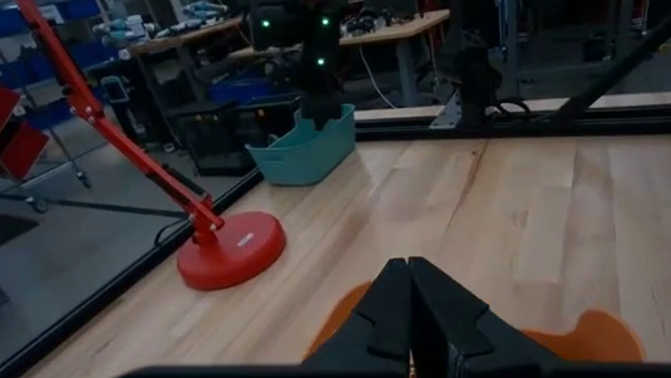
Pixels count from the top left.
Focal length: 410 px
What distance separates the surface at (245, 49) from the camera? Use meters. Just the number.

3.51

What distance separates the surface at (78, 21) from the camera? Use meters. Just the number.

3.81

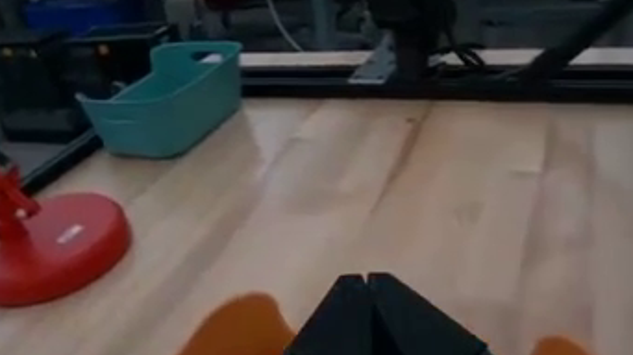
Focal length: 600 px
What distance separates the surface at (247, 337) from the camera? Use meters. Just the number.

0.36

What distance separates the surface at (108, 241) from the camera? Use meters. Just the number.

0.52

